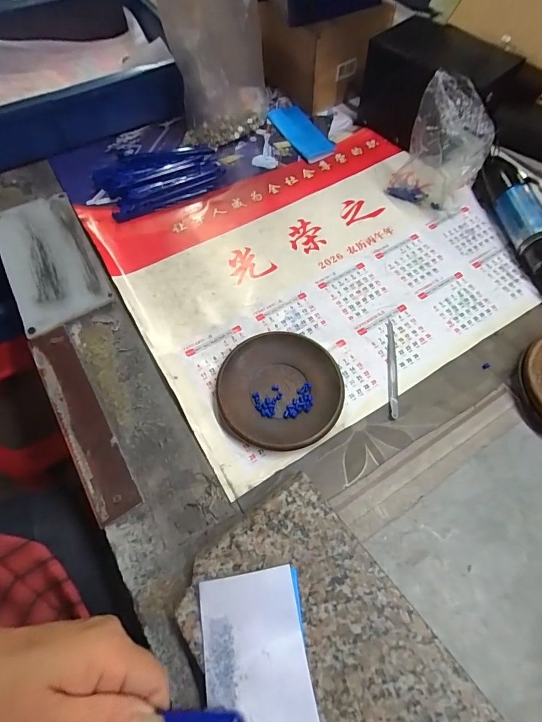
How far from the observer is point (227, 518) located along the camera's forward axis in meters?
0.294

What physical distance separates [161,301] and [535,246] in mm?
407

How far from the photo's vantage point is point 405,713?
0.722ft

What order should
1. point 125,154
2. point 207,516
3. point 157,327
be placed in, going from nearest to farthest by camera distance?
point 207,516 → point 157,327 → point 125,154

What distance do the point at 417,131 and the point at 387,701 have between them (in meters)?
0.523

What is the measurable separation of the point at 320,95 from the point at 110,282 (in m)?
0.420

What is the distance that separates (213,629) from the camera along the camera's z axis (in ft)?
0.779

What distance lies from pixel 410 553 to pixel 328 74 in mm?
608

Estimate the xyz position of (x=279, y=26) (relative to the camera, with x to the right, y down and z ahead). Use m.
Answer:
(0.012, -0.447, 0.482)

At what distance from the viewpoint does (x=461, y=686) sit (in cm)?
22.6

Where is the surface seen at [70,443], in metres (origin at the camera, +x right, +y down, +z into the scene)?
(-0.177, 0.073, 0.319)

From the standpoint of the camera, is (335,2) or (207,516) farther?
(335,2)

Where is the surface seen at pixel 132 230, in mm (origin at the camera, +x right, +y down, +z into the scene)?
(-171, -162, 447)

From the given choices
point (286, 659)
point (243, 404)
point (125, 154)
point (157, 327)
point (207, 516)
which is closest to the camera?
point (286, 659)

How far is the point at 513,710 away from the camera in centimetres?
23.8

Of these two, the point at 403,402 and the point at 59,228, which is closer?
the point at 403,402

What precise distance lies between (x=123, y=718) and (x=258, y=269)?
1.231ft

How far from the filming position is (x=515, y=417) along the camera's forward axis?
0.333 m

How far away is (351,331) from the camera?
375mm

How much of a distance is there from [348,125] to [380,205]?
174 millimetres

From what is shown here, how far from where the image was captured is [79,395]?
34.3 cm

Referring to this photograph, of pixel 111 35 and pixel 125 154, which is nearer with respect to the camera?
pixel 125 154

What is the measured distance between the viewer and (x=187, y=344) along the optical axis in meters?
0.368
